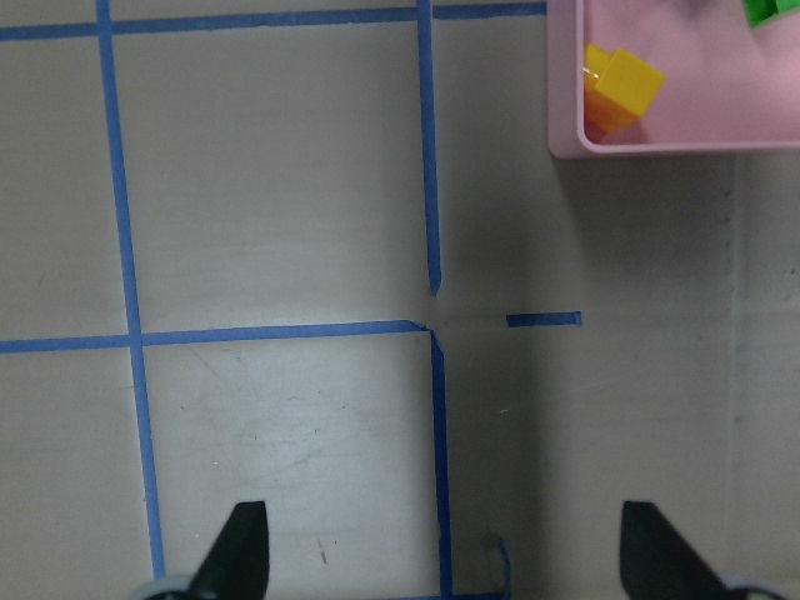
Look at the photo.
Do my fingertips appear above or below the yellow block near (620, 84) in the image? Below
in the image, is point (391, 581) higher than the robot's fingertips No
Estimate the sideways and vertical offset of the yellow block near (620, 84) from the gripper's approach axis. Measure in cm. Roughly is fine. Right by 13 centimetres; up by 17 centimetres
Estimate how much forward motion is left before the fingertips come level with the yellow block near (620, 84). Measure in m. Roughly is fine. Approximately 0.24 metres
